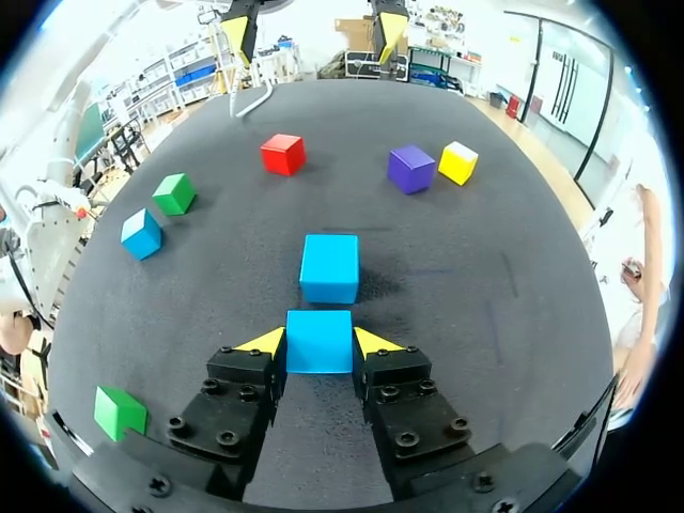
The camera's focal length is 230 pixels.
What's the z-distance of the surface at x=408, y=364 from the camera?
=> I'd estimate 0.063 metres.
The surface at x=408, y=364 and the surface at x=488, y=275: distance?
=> approx 0.122 metres
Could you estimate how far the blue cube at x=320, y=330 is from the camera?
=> Estimated at 0.098 metres.
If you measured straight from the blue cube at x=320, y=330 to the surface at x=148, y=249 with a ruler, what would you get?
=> I get 0.175 metres.
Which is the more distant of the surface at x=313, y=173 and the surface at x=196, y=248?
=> Looks like the surface at x=313, y=173.
